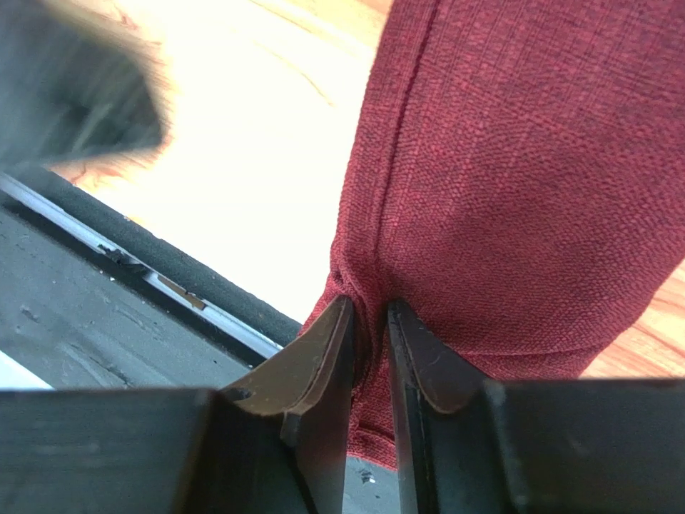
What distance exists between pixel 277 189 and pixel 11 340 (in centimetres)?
23.7

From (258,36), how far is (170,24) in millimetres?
34

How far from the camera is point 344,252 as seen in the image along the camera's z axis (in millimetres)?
138

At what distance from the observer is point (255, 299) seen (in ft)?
0.663

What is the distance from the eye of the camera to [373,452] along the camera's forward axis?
16.0 centimetres

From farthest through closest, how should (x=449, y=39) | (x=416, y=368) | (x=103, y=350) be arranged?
(x=103, y=350) > (x=449, y=39) > (x=416, y=368)

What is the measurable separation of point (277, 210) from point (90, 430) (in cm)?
13.5

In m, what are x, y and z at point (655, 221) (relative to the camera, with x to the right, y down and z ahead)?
(0.076, -0.009, 0.106)

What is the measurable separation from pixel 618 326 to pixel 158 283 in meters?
0.198

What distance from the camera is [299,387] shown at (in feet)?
0.262

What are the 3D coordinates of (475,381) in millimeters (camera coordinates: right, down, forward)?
(24, 22, 80)

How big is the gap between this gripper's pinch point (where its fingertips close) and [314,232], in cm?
3.5

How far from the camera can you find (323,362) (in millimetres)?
93

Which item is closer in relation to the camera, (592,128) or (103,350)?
(592,128)

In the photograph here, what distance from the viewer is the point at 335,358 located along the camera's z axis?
98 mm

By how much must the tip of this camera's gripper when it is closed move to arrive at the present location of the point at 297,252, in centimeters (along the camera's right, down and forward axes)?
(-2.6, -1.8, 2.1)

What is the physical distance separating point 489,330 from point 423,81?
0.072m

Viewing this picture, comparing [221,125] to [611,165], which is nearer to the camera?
[611,165]

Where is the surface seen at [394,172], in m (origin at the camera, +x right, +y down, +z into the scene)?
(0.015, -0.023, 0.127)

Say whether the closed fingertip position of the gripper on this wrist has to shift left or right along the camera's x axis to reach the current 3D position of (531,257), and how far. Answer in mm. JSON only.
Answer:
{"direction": "right", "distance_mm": 42}

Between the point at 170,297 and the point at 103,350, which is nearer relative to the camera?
the point at 170,297

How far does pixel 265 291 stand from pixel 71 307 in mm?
134

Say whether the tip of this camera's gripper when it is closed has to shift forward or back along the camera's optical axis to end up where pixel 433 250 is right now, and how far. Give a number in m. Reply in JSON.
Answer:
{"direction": "back", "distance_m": 0.018}

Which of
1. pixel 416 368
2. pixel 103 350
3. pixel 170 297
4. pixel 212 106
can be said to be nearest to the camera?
pixel 416 368

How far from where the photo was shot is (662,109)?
0.097 meters

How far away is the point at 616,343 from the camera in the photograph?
0.130 metres

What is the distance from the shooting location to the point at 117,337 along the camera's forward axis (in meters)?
0.248
